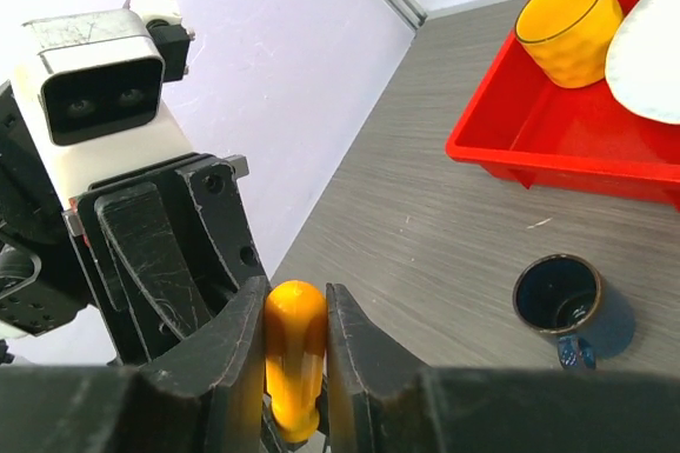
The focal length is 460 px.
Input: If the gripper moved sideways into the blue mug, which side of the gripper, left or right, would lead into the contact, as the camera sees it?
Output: right
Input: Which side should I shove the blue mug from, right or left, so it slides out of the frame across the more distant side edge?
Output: right
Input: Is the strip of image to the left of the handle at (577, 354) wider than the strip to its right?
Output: yes
